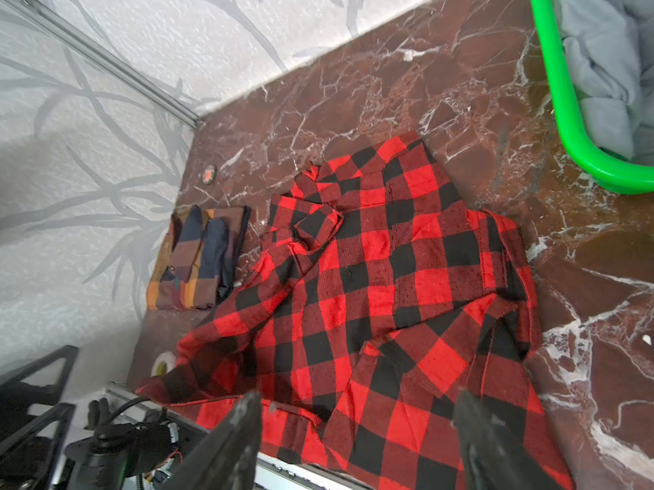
<question>Will a move to the left bring the gripper farther from the green basket near [623, 177]? Return a boolean.</question>
<answer>true</answer>
<question>Is 100 millimeters of forward travel enough to carry the fingertips beyond the point where they line up with the green basket near [623, 177]? Return a boolean.</question>
<answer>false</answer>
